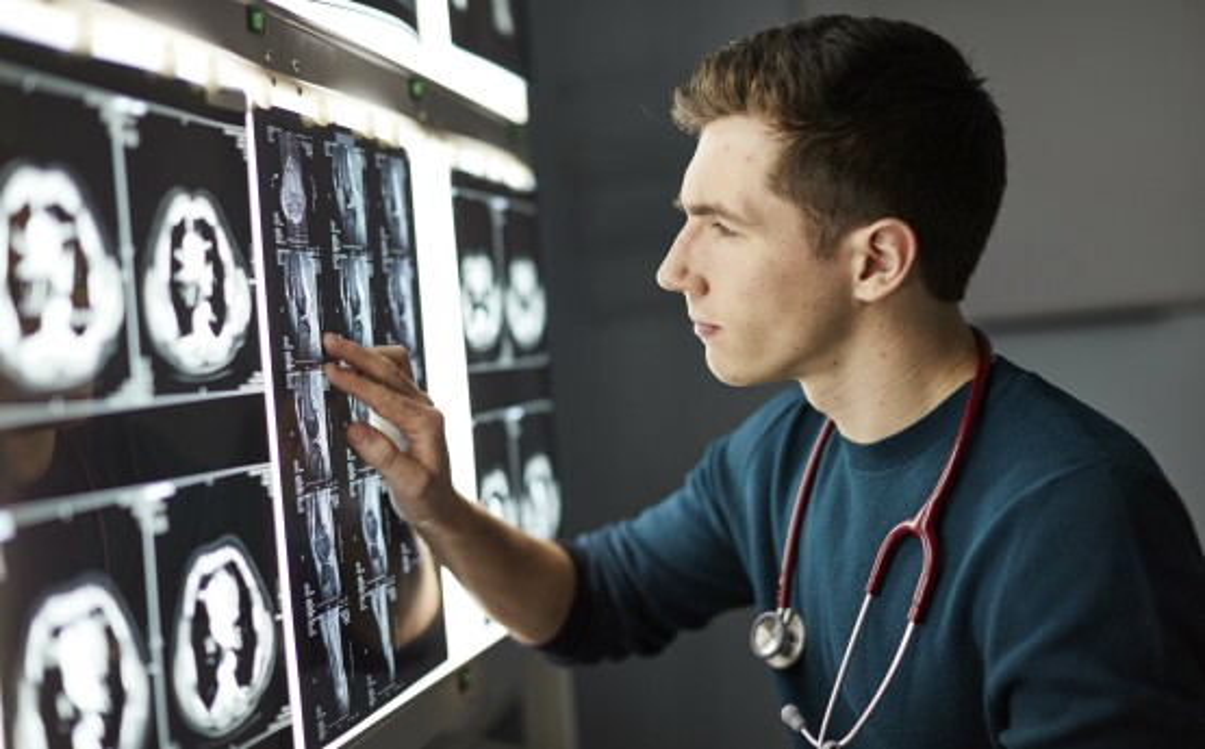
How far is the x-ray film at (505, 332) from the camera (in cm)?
148.4
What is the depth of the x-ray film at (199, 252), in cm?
88.7
